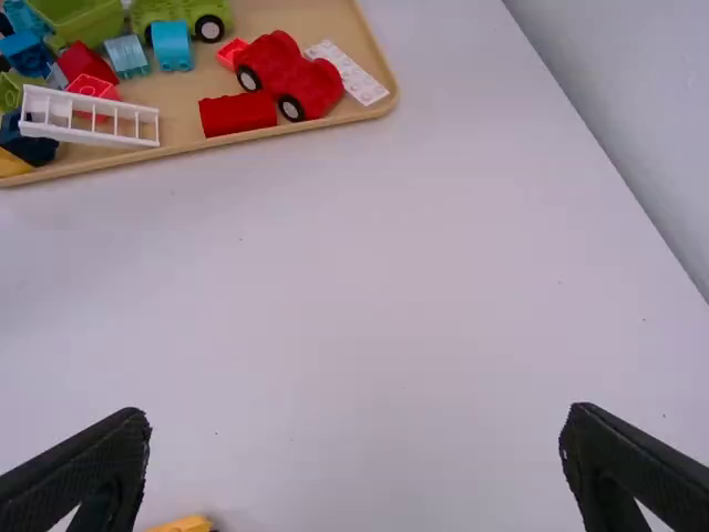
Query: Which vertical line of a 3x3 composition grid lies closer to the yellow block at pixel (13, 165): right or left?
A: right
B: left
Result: B
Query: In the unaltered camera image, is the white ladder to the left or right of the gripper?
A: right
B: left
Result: B
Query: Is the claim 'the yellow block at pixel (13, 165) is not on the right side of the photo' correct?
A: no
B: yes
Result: B
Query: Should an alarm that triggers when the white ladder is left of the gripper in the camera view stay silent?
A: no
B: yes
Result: A
